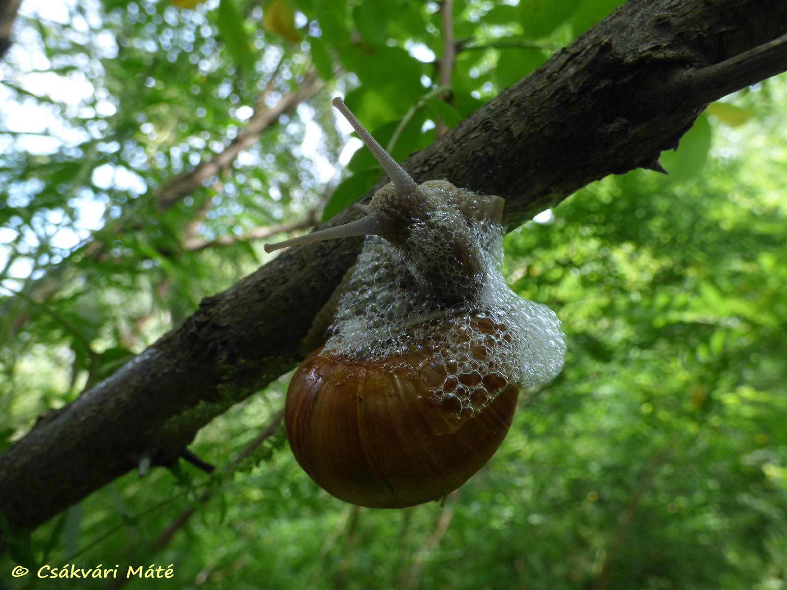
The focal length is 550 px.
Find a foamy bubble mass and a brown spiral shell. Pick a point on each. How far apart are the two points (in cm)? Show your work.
Foamy bubble mass: at (438, 327), depth ~ 9.5 cm
Brown spiral shell: at (389, 428), depth ~ 8.3 cm
Difference across the image ~ 1.7 cm
Depth difference = 9.5 - 8.3 = 1.2 cm
Distance = sqrt(difference across the image**2 + depth difference**2) = sqrt(1.7**2 + 1.2**2) = 2.1 cm
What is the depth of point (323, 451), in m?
0.086
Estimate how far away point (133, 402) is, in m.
0.118
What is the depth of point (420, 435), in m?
0.083
